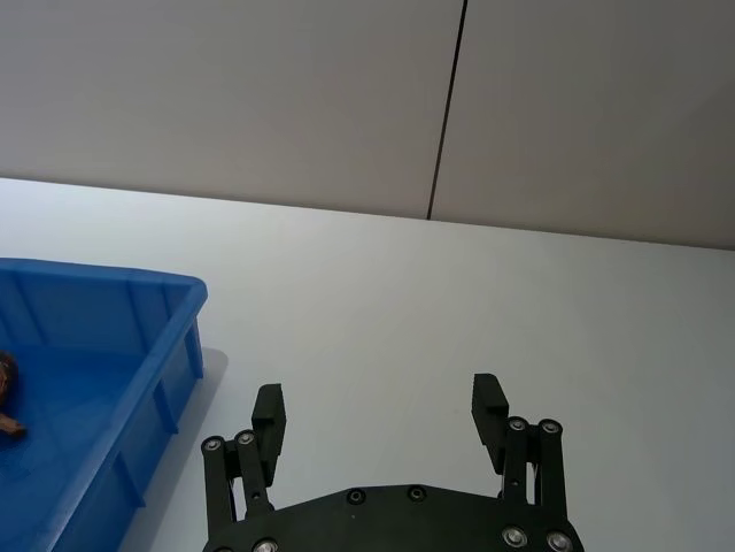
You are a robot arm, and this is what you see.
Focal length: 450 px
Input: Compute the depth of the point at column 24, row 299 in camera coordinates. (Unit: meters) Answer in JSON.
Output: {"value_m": 0.304}
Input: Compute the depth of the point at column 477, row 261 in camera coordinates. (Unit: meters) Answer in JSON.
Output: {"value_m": 0.478}
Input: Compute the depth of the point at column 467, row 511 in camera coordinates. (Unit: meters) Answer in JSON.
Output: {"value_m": 0.105}
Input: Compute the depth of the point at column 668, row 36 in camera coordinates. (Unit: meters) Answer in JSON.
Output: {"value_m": 0.432}
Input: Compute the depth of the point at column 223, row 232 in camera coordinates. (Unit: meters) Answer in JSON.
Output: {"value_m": 0.486}
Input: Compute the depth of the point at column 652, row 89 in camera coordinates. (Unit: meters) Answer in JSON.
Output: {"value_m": 0.460}
